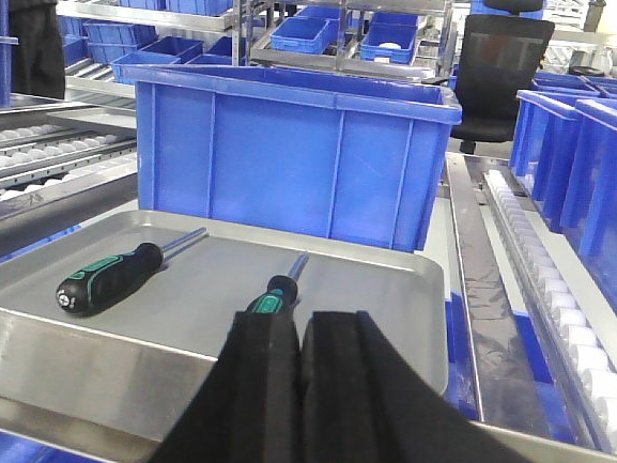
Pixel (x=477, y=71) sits 118in from the camera.
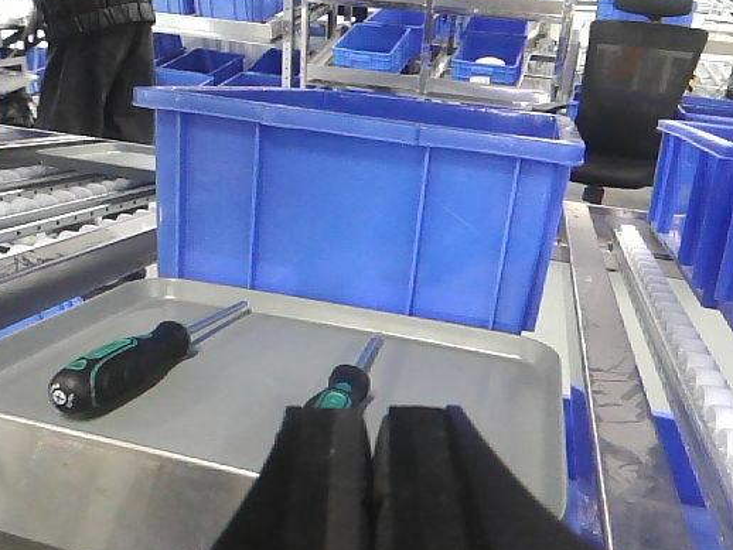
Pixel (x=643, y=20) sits 120in from the camera.
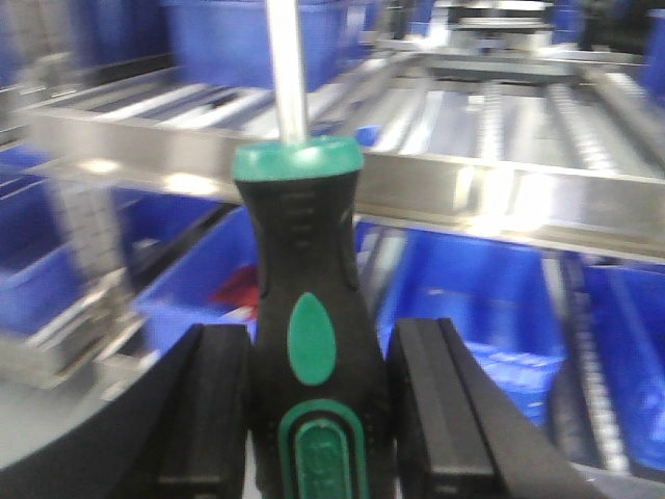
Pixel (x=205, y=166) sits 30in from the camera.
